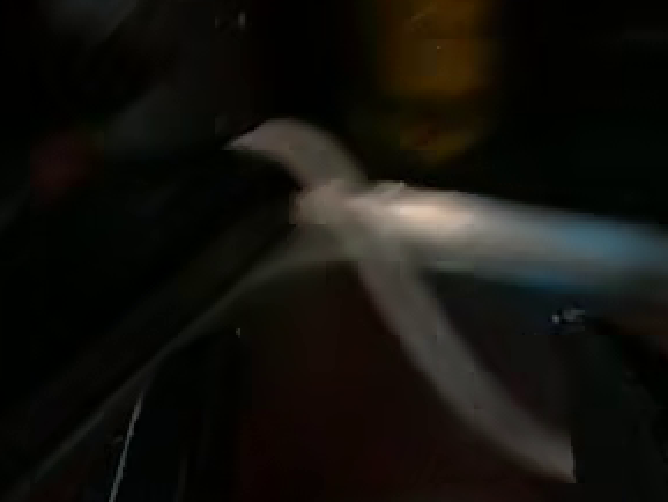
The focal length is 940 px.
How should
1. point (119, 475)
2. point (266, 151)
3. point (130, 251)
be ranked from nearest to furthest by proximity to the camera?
point (119, 475) < point (130, 251) < point (266, 151)

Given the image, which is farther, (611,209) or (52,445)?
(611,209)

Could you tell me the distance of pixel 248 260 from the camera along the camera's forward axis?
1.497ft

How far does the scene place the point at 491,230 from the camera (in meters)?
0.45

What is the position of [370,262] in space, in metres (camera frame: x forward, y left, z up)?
(0.457, -0.018, -0.005)

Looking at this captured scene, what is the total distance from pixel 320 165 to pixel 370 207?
38 mm

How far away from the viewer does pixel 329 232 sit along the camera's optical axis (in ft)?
1.57

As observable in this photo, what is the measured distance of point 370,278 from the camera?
1.496 ft

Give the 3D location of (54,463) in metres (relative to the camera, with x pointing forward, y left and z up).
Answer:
(0.345, 0.103, -0.078)

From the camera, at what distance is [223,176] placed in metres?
0.48

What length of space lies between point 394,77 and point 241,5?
88mm

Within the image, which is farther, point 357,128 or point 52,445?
point 357,128

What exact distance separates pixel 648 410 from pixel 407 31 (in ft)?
1.34

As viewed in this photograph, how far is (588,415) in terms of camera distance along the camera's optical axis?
9.8 cm

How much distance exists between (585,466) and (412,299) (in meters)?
0.36

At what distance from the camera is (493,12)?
1.501 ft

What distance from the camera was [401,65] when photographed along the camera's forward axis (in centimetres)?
48.3

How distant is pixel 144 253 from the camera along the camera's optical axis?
16.64 inches

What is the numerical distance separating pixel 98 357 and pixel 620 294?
0.23 metres

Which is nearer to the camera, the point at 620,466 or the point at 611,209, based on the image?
the point at 620,466

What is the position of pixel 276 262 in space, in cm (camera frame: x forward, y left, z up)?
(46.1, 2.9, -0.5)

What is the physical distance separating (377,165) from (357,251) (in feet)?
0.18

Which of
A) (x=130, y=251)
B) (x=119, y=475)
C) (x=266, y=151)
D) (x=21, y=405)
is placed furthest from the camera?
(x=266, y=151)
